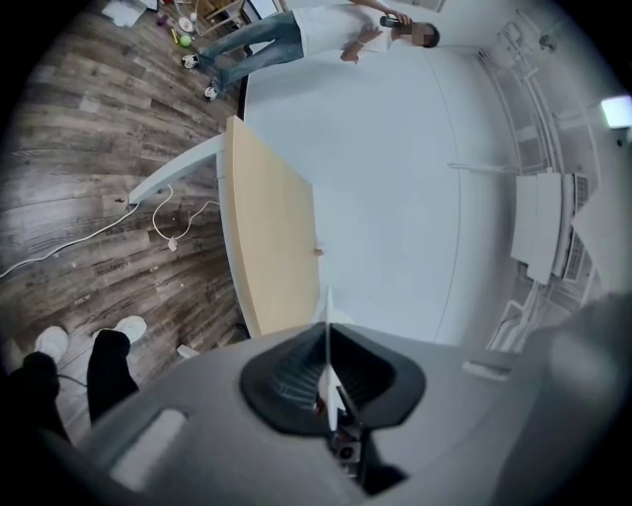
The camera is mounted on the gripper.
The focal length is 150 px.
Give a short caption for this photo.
Gripper view of a room, turned sideways
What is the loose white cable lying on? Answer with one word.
Floor
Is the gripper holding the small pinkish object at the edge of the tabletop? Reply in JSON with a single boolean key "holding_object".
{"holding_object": false}
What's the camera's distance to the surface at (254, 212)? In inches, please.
15.6
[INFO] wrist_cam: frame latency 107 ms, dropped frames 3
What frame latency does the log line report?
The log line reports a frame latency of 107 ms.
